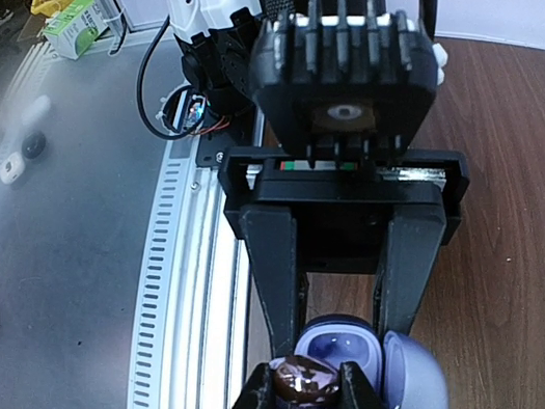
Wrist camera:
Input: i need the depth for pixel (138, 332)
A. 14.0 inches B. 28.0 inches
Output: A. 14.0 inches
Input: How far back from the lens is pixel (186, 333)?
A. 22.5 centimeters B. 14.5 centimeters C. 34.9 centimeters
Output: C. 34.9 centimeters
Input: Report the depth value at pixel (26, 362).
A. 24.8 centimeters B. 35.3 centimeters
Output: B. 35.3 centimeters
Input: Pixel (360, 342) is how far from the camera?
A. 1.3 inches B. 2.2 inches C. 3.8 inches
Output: C. 3.8 inches
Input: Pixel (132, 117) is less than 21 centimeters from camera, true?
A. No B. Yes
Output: A. No
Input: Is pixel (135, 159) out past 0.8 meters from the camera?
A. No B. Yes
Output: A. No
